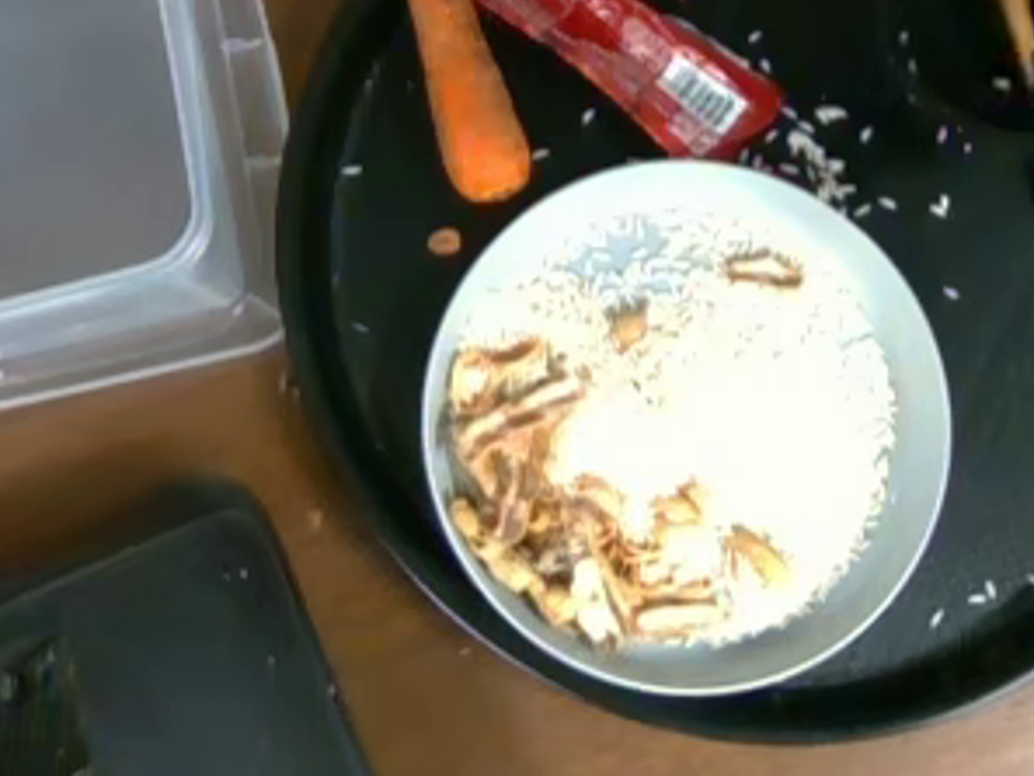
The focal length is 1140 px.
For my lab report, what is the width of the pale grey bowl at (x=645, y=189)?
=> 18.6 cm
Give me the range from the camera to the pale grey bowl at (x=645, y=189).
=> 41.7 cm
